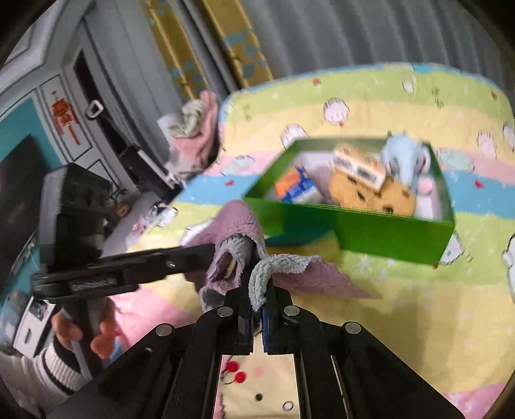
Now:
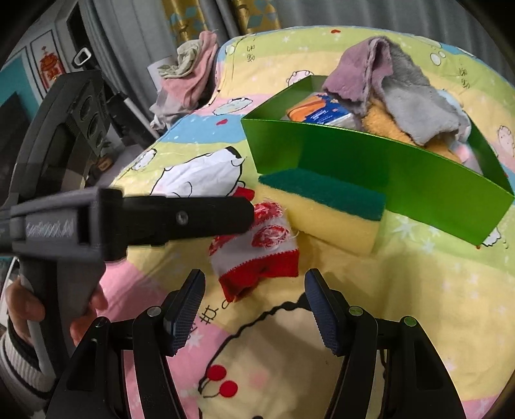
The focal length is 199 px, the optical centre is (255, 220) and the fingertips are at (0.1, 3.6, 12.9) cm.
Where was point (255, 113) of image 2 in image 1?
[253, 187]
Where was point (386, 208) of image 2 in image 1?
[349, 250]
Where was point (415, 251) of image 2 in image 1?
[370, 280]
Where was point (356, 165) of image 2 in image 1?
[322, 226]
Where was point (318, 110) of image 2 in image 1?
[295, 186]
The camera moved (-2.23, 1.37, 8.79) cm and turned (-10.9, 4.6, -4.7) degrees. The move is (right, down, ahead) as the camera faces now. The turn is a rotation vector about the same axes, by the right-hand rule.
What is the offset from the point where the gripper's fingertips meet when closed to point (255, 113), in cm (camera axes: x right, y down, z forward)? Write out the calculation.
Match in image 1: (253, 187)
Lens distortion: too large to triangulate
Depth by eye: about 18.9 cm
Right of the camera: about 0.0 cm
Down from the camera: about -11.3 cm
From the fingertips = (right, down, depth) - fingertips = (0.0, -11.3, 18.9) - (0.1, 3.6, 12.9) = (-0.1, -14.9, 6.0) cm
If I closed now, would that point be between the fingertips? no
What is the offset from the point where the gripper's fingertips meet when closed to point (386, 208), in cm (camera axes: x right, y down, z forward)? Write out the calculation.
Match in image 1: (349, 250)
Lens distortion: too large to triangulate
Depth by eye: about 15.7 cm
Right of the camera: about 12.2 cm
Down from the camera: about -1.2 cm
From the fingertips = (right, down, depth) - fingertips = (12.2, -1.2, 15.7) - (0.1, 3.6, 12.9) = (12.1, -4.8, 2.8) cm
If I closed now, would that point be between the fingertips? no
